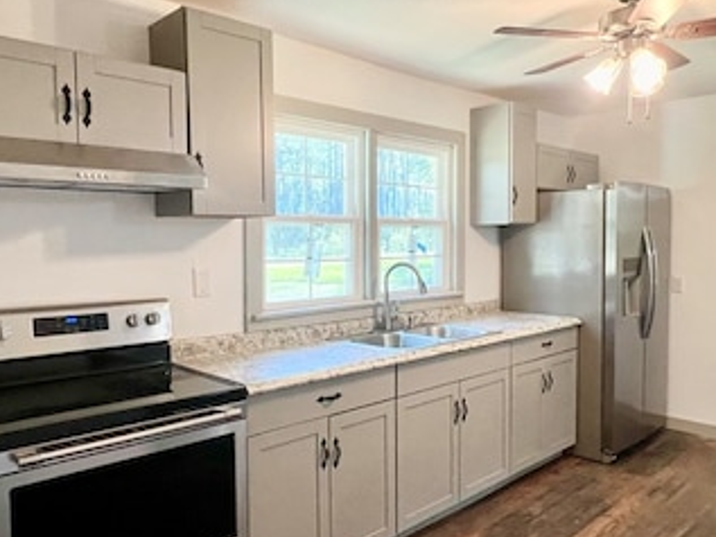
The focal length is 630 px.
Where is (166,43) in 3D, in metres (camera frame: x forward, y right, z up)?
(2.55, -0.76, 0.89)

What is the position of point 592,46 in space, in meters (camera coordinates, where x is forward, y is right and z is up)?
(3.17, 1.19, 1.12)

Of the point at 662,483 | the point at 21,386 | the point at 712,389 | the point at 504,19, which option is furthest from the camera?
the point at 712,389

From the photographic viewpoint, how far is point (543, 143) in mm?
4729

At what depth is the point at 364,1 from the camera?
2.66m

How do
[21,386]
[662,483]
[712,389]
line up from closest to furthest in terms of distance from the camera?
[21,386] < [662,483] < [712,389]

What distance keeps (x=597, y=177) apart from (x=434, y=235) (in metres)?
1.66

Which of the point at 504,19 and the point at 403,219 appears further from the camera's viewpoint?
the point at 403,219

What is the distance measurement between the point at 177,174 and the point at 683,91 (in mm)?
3498

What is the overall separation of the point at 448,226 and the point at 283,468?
85.0 inches

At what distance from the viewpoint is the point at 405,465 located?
113 inches

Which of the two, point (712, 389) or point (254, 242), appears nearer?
point (254, 242)

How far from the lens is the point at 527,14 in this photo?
2796mm

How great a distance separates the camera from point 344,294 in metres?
3.50

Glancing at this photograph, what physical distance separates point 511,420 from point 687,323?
1810 mm

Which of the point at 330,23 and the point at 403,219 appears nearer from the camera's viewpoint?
the point at 330,23

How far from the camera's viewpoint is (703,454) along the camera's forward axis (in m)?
4.01

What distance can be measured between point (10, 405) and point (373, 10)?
6.80ft

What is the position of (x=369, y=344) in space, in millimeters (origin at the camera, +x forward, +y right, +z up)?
(3300, 65, -397)

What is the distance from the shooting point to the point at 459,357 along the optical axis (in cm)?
314

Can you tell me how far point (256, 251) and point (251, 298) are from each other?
0.22 meters

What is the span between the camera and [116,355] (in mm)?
2490

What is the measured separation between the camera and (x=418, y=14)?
9.20 ft
